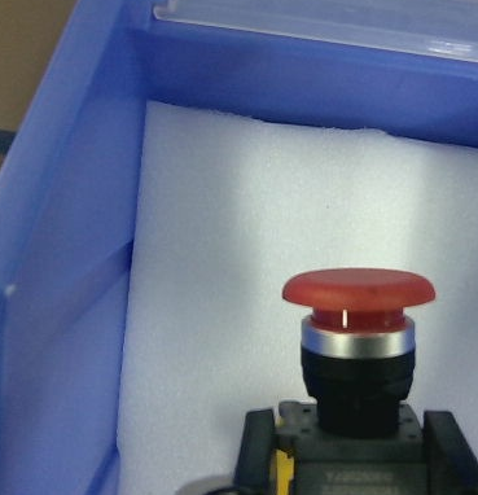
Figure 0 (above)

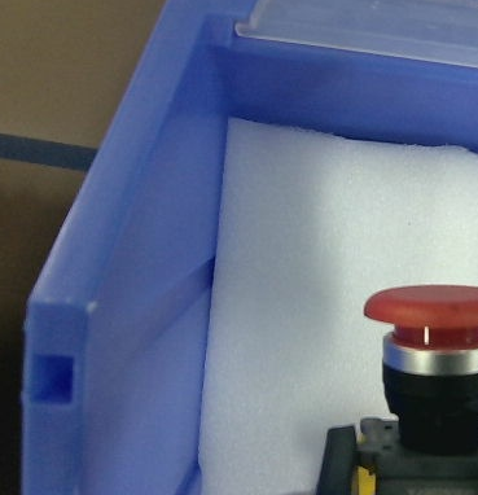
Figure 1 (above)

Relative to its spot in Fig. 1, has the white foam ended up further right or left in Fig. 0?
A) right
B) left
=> B) left
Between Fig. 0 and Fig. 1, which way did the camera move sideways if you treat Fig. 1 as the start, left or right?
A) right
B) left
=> A) right
